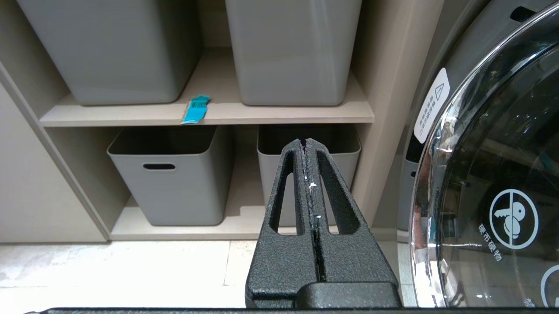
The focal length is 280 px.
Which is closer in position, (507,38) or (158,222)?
(507,38)

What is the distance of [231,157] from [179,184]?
0.286 meters

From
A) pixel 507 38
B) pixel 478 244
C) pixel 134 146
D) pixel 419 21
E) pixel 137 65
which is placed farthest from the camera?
pixel 134 146

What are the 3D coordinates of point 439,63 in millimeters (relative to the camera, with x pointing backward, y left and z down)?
(-362, -206, -122)

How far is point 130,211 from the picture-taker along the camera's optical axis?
0.912 m

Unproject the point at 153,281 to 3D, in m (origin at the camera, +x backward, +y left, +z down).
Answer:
(-0.784, 0.354, 0.347)

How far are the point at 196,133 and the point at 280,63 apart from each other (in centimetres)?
47.4

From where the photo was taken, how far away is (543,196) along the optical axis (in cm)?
22.6

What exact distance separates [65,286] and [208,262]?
39.3 cm

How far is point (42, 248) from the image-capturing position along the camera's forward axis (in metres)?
0.860

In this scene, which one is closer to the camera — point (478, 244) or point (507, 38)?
point (507, 38)

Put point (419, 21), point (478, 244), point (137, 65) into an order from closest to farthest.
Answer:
point (478, 244), point (419, 21), point (137, 65)

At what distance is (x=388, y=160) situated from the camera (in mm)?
608

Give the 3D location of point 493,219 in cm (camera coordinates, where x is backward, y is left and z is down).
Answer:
(-27.3, -20.9, 6.0)

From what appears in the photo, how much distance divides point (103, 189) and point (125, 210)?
13.1cm

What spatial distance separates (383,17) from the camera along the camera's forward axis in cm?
53.5

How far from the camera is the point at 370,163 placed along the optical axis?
0.639m

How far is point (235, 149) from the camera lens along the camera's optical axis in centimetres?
110.9

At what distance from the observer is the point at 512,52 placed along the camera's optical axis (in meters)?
0.243

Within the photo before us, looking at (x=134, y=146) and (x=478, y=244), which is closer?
(x=478, y=244)

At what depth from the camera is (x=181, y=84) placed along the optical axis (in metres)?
0.671

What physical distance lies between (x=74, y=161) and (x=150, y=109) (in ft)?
0.848

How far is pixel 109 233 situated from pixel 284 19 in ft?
2.595
